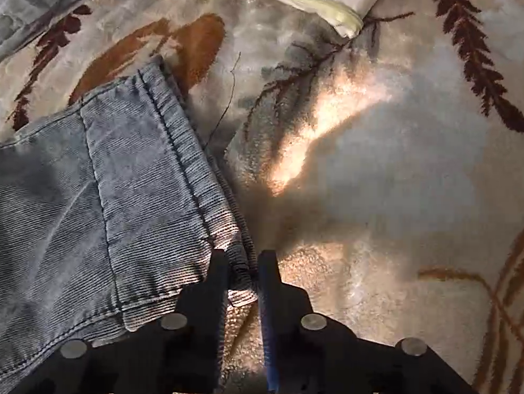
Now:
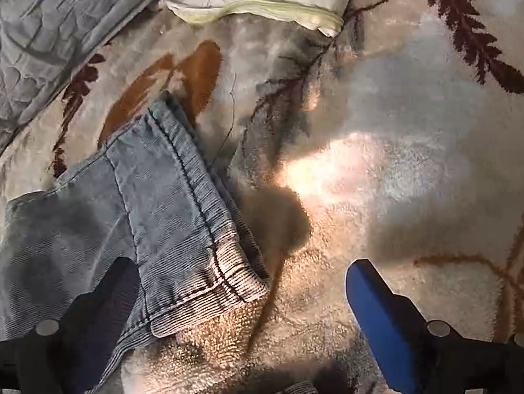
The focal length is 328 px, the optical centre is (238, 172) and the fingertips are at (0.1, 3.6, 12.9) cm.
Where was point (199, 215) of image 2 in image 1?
[190, 199]
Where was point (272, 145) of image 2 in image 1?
[276, 134]
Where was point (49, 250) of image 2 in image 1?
out of view
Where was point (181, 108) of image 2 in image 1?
[173, 77]
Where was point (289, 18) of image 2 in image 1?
[311, 9]
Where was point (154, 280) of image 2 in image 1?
[129, 264]
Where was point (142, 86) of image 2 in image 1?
[129, 47]
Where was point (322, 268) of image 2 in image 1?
[318, 270]
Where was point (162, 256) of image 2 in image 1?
[141, 239]
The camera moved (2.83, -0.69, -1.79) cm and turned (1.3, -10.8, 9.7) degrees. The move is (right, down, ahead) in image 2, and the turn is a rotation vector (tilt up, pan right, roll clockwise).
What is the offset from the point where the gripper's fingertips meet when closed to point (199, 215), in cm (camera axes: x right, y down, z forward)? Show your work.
Match in image 1: (190, 199)
Lens distortion: small
With the camera's turn undone = (190, 199) rotated by (-1.3, 10.8, -9.7) degrees = (258, 209)
Parallax in x = 258 − 199 = 59 px
Pixels from centre = 258 − 238 = 20 px
Depth = (focal length × move right − pixels from centre × move ahead) / parallax = (328 × 2.83 − 20 × (-1.79)) / 59 = (928.24 − (-35.8)) / 59 = 964.04 / 59 = 16.3 cm
Right of the camera = (x − centre x) × depth / focal length = (199 − 238) × 16.3 / 328 = -1.9 cm
Down from the camera = (y − centre y) × depth / focal length = (215 − 172) × 16.3 / 328 = 2.1 cm
Offset = (right, down, depth) − fingertips = (-1.9, 2.1, 16.3) − (0.1, 3.6, 12.9) = (-2.0, -1.5, 3.4) cm
Between the fingers? no
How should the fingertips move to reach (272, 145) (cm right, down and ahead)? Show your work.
Match in image 1: (276, 134)
Lens distortion: small
With the camera's turn undone = (276, 134) rotated by (-1.3, 10.8, -9.7) degrees = (334, 129)
Parallax in x = 334 − 272 = 62 px
Pixels from centre = 334 − 238 = 96 px
Depth = (focal length × move right − pixels from centre × move ahead) / parallax = (328 × 2.83 − 96 × (-1.79)) / 62 = (928.24 − (-171.84)) / 62 = 1100.08 / 62 = 17.7 cm
Right of the camera = (x − centre x) × depth / focal length = (272 − 238) × 17.7 / 328 = 1.8 cm
Down from the camera = (y − centre y) × depth / focal length = (145 − 172) × 17.7 / 328 = -1.5 cm
Offset = (right, down, depth) − fingertips = (1.8, -1.5, 17.7) − (0.1, 3.6, 12.9) = (1.7, -5.1, 4.8) cm
Between the fingers? no
